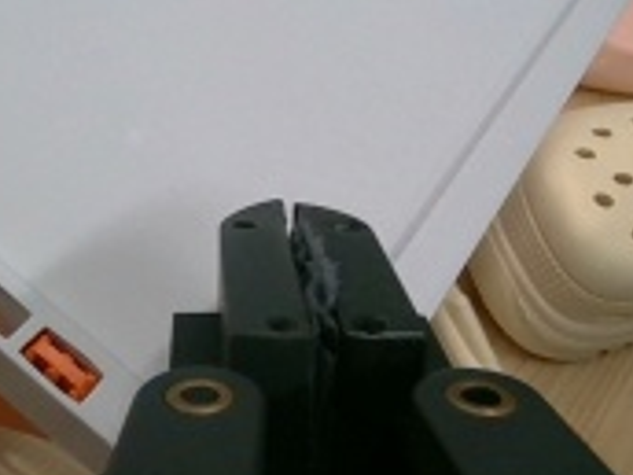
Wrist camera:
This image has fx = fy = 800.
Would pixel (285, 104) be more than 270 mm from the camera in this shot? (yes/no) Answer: no
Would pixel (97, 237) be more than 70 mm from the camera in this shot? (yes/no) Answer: yes
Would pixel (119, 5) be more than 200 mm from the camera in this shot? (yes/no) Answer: no
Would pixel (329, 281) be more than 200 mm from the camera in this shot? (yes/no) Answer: no
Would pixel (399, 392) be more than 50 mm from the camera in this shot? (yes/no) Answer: yes
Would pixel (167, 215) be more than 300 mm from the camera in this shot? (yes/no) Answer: no
